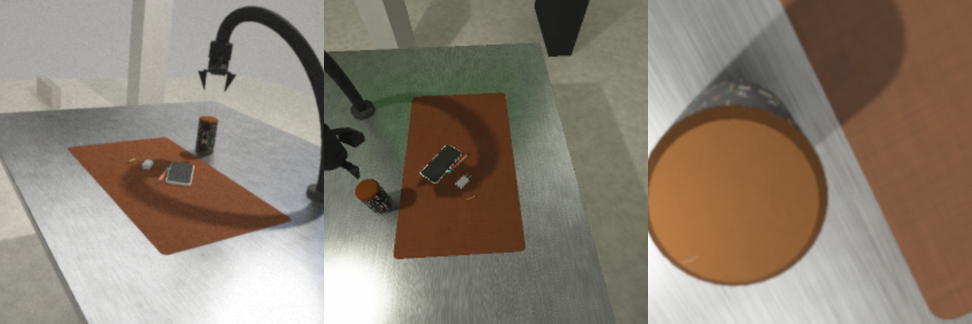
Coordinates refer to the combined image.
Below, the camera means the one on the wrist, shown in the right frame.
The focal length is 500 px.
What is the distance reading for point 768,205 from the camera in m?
0.168

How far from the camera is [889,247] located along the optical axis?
0.312 m

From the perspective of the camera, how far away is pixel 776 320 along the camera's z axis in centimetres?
31.4

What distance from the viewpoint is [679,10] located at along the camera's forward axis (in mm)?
264

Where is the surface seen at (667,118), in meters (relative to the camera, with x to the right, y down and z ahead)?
(-0.081, -0.025, 0.276)

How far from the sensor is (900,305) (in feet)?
1.058

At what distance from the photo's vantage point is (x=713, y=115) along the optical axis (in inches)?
6.29

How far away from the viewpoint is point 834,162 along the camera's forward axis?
0.295 meters

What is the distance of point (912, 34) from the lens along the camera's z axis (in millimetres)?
283

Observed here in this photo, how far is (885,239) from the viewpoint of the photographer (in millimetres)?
310
